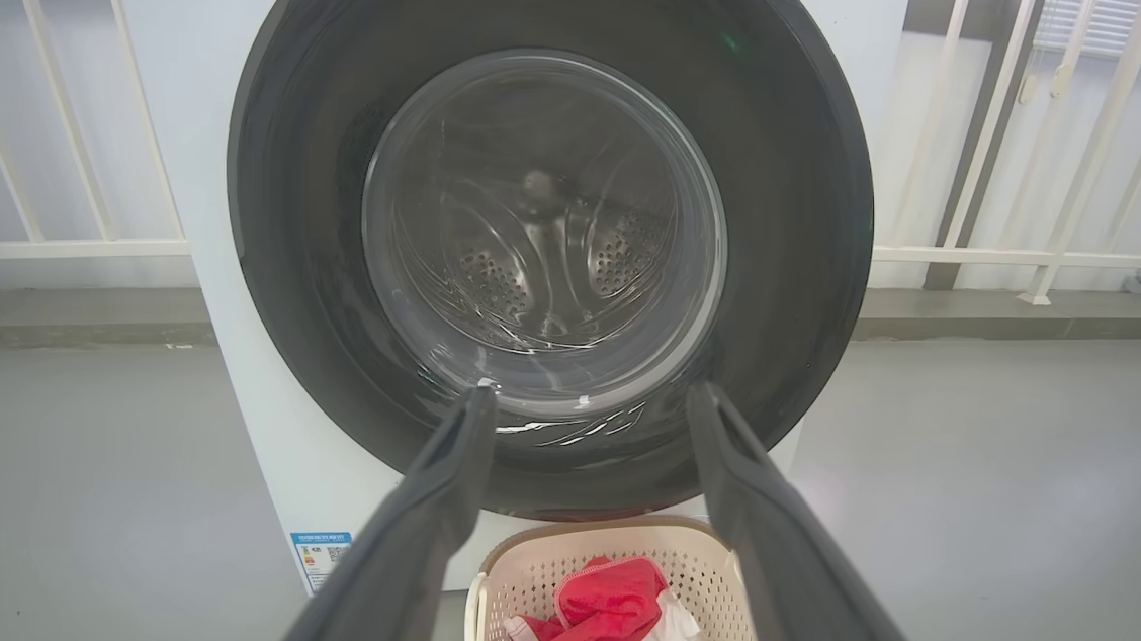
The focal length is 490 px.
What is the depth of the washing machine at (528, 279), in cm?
38.2
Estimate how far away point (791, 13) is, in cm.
28.1
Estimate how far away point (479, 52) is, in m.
0.343
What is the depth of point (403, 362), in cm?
44.4
